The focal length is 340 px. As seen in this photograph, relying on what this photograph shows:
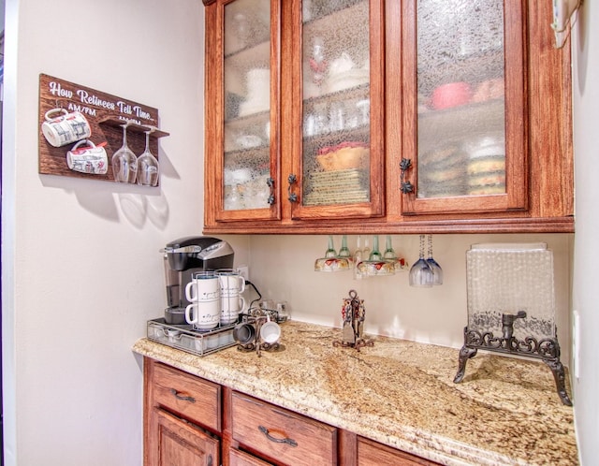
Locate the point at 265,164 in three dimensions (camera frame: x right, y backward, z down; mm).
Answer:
(-147, -1459, -297)

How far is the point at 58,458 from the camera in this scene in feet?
3.91

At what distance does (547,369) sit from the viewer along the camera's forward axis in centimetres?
111

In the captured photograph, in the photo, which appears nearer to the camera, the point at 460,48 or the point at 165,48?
the point at 460,48

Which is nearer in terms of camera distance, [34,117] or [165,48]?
[34,117]

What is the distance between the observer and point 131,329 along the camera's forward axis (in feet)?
4.64

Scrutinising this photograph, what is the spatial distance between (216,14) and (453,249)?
1530 mm

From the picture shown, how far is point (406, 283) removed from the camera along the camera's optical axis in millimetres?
1425

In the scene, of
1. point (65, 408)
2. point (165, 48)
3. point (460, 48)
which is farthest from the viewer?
point (165, 48)

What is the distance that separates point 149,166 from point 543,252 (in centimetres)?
145

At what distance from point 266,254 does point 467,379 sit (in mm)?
1135

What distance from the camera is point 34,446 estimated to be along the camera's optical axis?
1.13 meters

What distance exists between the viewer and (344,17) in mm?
1248

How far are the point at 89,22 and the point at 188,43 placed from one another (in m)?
0.44

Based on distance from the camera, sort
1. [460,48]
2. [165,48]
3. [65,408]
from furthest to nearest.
[165,48] > [65,408] > [460,48]

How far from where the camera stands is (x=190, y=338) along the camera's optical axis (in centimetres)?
129

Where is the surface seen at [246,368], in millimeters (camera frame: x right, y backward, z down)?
(-178, -1137, 454)

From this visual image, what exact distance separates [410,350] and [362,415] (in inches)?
20.6

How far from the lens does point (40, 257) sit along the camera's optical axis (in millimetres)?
1161

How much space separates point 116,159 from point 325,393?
1.14 m

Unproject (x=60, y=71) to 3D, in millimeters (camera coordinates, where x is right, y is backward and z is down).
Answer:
(-860, -1217, -580)

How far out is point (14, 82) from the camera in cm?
112

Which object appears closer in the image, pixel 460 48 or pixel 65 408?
pixel 460 48
